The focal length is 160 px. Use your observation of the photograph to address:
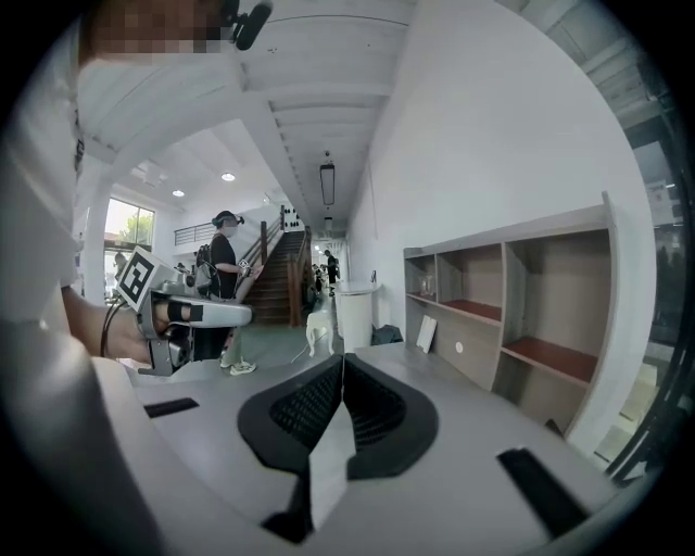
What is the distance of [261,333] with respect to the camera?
92.88 inches

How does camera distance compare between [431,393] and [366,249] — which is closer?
[431,393]

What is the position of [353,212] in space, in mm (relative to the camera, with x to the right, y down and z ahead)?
(68, -1403, 3735)

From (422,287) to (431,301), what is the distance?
149 millimetres

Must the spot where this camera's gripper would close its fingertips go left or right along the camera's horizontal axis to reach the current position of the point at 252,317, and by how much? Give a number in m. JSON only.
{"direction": "left", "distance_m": 0.117}

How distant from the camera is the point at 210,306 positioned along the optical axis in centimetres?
15.2

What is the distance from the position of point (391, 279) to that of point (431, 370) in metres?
1.00

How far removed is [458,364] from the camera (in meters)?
0.64

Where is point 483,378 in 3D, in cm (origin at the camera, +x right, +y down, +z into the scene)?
(53.4, 42.8, 48.0)

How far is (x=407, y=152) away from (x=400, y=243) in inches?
27.49

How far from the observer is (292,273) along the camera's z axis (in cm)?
288.8

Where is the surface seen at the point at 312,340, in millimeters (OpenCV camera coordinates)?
(-440, 789, 1777)

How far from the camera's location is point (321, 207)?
4.10 meters

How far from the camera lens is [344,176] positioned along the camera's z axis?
9.011 ft

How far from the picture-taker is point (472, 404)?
412 mm

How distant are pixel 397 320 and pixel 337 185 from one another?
2.78 metres

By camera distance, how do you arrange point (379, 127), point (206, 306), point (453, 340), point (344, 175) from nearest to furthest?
point (206, 306) → point (453, 340) → point (379, 127) → point (344, 175)

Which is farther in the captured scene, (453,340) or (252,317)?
(453,340)

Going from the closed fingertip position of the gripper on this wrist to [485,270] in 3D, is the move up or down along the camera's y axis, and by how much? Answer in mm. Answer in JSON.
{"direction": "up", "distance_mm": 56}

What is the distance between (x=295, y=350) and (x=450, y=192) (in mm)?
2135

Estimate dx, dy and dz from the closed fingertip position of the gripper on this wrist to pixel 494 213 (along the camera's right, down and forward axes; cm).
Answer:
(50.1, -25.3, 33.1)

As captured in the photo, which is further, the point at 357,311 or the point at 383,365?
the point at 357,311

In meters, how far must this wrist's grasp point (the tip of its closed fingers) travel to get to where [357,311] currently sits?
1.41

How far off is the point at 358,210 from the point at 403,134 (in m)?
2.11

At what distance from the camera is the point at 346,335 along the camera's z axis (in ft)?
5.03

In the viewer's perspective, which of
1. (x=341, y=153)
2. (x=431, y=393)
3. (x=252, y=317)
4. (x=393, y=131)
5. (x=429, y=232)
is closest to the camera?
(x=252, y=317)

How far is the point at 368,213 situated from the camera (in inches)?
92.43
